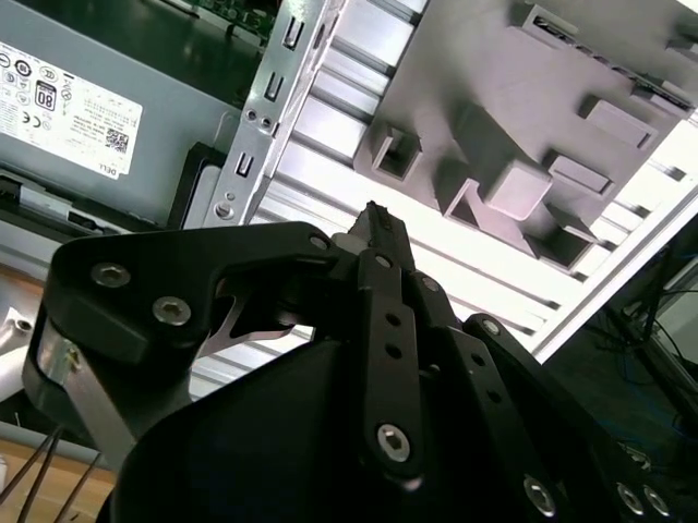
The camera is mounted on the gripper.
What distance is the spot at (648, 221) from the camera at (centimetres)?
Roughly 38.8 centimetres from the viewpoint.
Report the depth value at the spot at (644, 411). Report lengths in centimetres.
Around 170.2 centimetres.
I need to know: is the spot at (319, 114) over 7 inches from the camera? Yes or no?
Yes.
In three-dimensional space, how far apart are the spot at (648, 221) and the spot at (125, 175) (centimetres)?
Roughly 42.1 centimetres in a straight line.
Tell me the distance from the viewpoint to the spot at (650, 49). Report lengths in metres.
Maybe 0.309 metres.
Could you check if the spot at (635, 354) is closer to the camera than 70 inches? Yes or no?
Yes.
